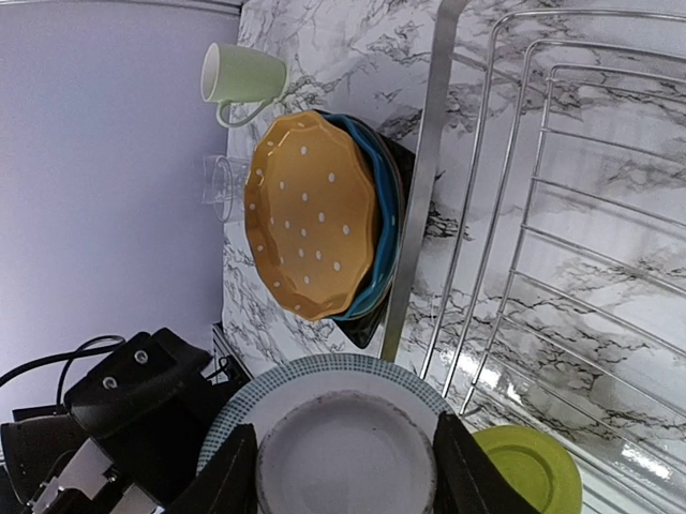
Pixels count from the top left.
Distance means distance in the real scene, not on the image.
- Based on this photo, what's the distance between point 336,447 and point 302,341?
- 0.418 metres
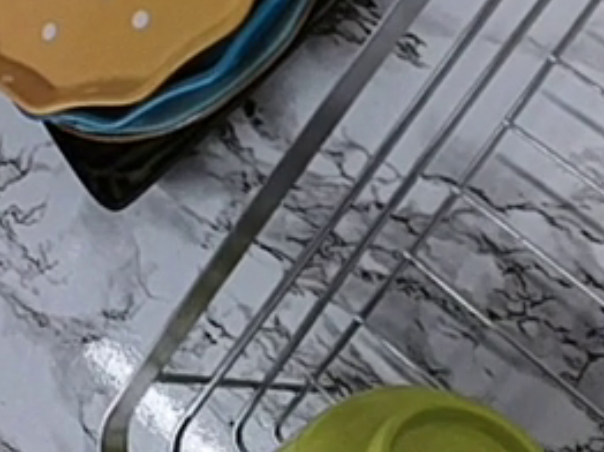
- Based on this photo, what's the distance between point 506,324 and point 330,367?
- 0.074 metres
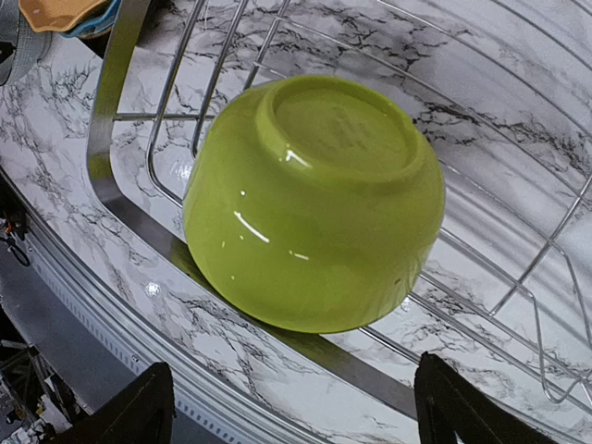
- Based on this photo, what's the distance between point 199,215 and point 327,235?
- 0.044 metres
